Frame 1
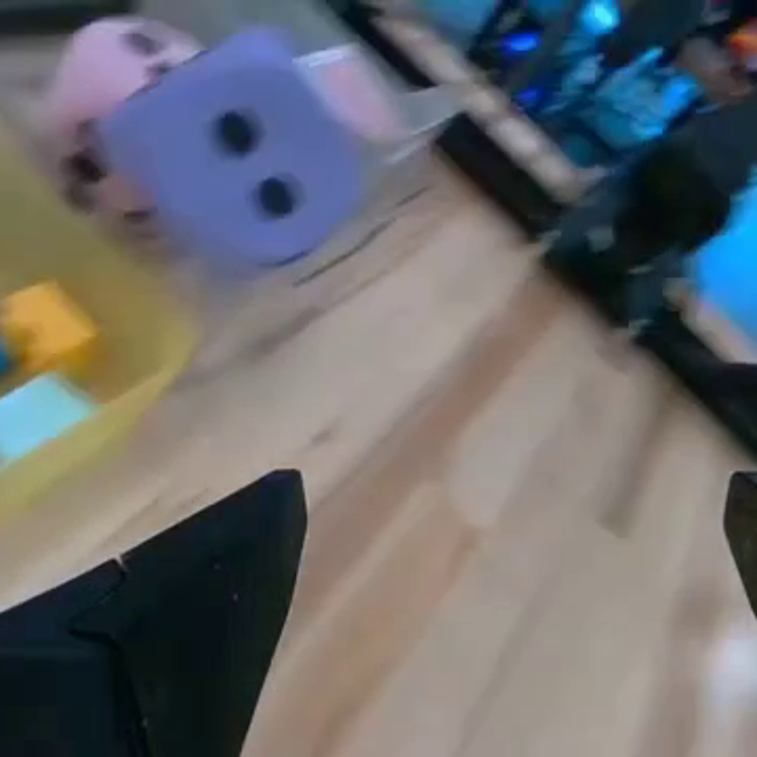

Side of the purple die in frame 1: left.
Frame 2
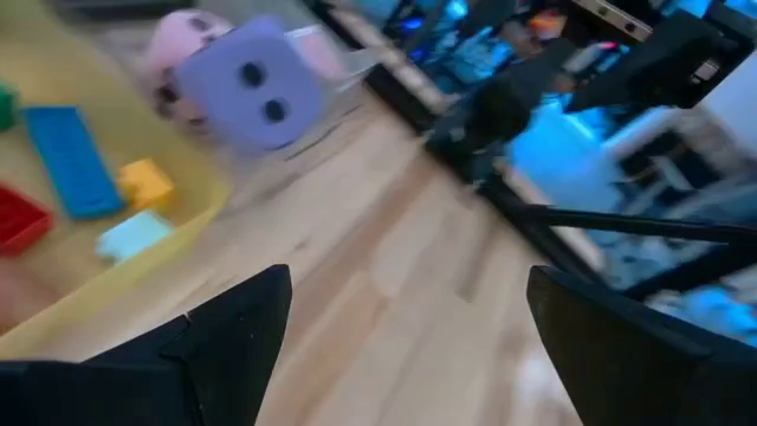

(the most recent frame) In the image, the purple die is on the left.
